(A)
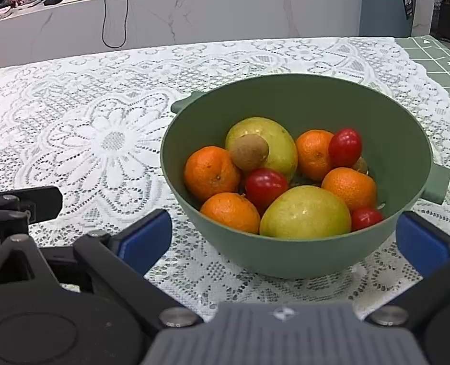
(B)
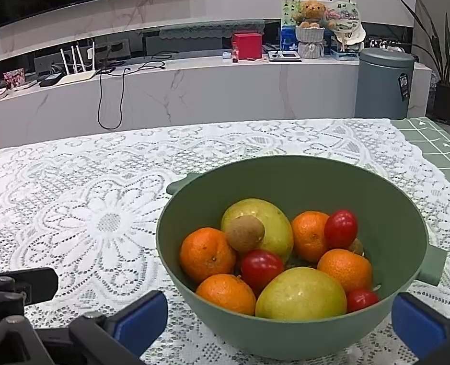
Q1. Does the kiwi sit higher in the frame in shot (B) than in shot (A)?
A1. no

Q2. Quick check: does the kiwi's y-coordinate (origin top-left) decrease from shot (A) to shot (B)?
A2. no

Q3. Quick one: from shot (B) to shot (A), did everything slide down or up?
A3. up

